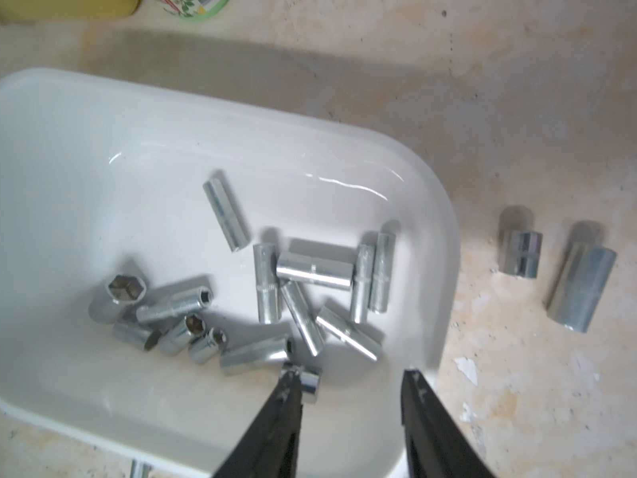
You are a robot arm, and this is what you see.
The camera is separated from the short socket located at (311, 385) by 17.7 cm.
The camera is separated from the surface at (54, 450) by 24.1 cm.
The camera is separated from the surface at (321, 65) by 17.3 cm.
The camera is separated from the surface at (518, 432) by 16.6 cm.
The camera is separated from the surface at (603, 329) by 15.1 cm.
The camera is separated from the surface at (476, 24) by 15.3 cm.
